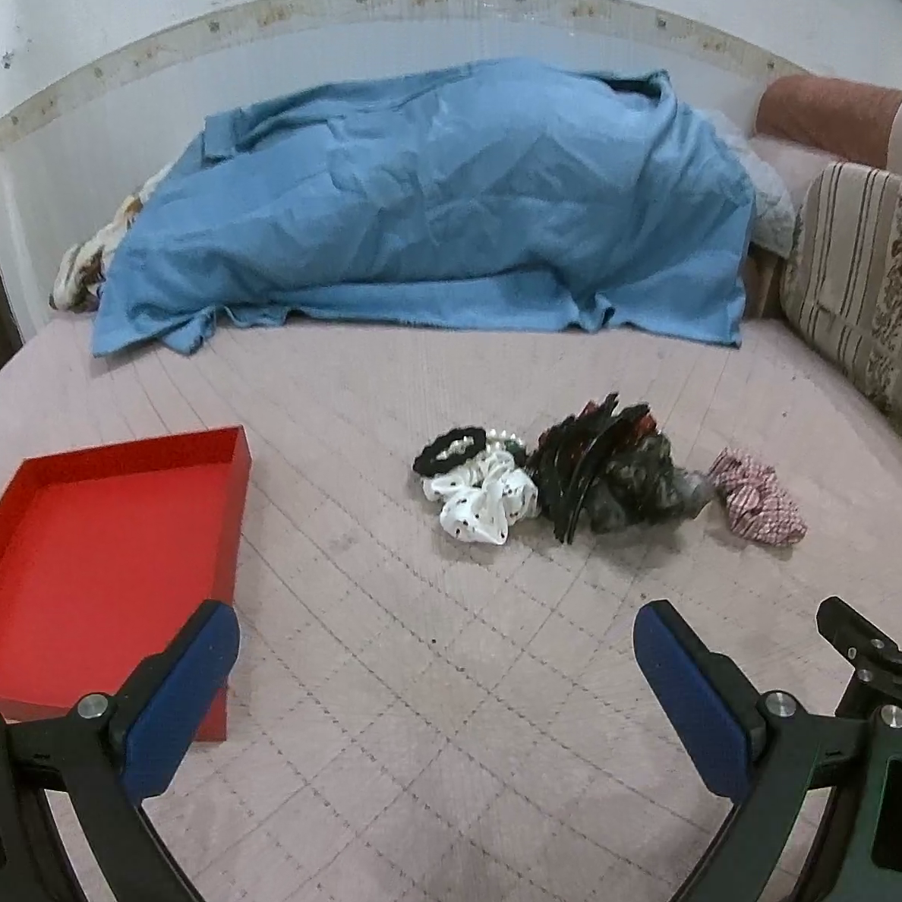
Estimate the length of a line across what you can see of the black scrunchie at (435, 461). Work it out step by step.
Physical size ≈ 5.9 cm
Edge pixels: (413, 469), (485, 431)
Size in the image = √((485 − 413)² + (469 − 431)²) = 81 px
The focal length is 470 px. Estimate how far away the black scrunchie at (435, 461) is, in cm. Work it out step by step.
Distance = focal length × physical size ÷ size in the image = 470 × 5.9 ÷ 81 = 34.2 cm
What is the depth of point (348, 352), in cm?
50.6
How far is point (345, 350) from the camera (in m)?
0.51
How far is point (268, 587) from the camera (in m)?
0.27
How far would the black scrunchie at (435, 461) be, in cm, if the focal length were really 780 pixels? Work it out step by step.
Distance = focal length × physical size ÷ size in the image = 780 × 5.9 ÷ 81 = 56.8 cm
